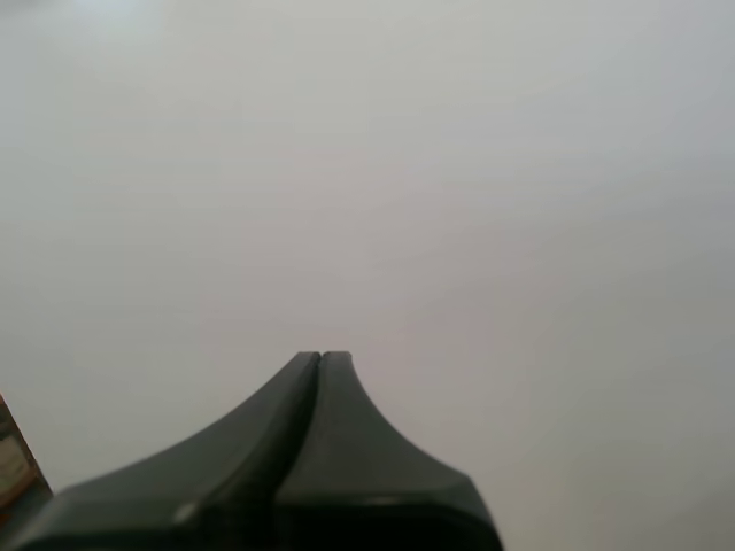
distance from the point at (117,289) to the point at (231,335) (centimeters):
12
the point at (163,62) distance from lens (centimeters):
36
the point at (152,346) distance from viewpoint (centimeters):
45
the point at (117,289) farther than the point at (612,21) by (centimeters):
11
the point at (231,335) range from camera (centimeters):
44
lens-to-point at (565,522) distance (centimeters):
47
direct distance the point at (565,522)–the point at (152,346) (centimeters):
47
